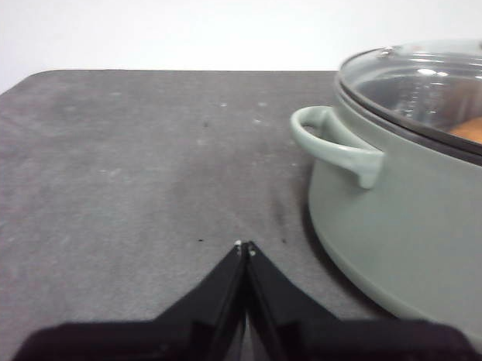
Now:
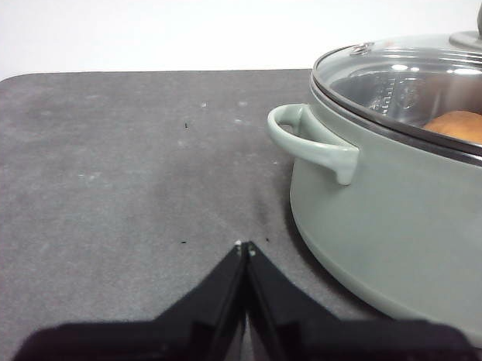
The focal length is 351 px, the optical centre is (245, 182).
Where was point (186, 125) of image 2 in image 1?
[206, 125]
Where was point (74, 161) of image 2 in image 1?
[96, 157]
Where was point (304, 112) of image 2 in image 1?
[328, 114]
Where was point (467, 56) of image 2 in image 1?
out of view
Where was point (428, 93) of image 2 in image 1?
[454, 98]
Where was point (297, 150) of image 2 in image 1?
[320, 152]
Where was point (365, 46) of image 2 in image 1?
[392, 50]
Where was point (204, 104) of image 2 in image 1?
[224, 104]
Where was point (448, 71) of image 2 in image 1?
[477, 77]
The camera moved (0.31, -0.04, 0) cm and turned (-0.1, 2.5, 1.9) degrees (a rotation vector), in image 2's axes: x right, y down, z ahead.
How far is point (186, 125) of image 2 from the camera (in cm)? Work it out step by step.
Same point in image 1: (206, 125)
Lens distortion: small
With the camera's turn undone = (206, 125) rotated by (0.1, -2.5, -1.9) degrees = (189, 126)
Parallax in x = 189 − 186 = 3 px, too small to triangulate
Depth ≈ 50.2 cm
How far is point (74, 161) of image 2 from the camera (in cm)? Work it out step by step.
Same point in image 1: (96, 157)
Lens distortion: small
With the camera's turn undone = (96, 157) rotated by (0.1, -2.5, -1.9) degrees = (77, 161)
Parallax in x = 77 − 74 = 3 px, too small to triangulate
Depth ≈ 41.4 cm
